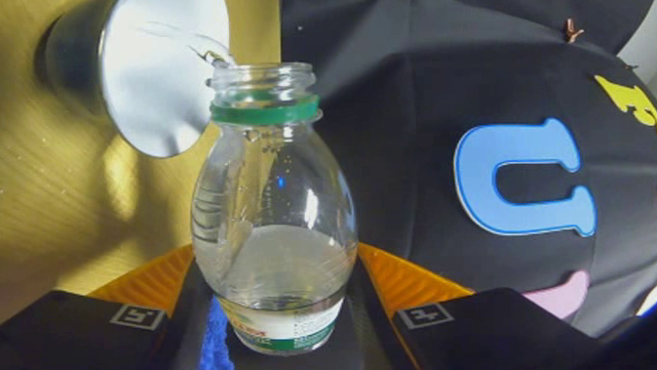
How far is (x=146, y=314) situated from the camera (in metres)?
0.071

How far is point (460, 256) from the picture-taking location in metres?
0.508

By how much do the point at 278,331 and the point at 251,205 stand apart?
0.219ft

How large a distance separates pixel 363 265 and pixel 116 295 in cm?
9.2

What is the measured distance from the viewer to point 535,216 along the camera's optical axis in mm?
493

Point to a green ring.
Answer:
(264, 114)

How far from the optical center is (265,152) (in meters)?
0.085

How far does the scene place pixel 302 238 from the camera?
0.095m

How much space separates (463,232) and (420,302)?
1.567ft

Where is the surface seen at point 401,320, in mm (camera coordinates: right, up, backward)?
(22, -44, -79)

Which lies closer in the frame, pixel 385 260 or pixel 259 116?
pixel 259 116

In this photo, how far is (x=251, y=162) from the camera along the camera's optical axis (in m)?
0.085

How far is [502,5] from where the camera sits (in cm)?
44.2

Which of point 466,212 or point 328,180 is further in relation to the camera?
point 466,212

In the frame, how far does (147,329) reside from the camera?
65 mm

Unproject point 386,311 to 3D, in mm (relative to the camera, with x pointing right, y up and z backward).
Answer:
(19, -45, -89)

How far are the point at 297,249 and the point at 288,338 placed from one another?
2.25 inches

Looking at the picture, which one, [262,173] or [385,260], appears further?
[385,260]
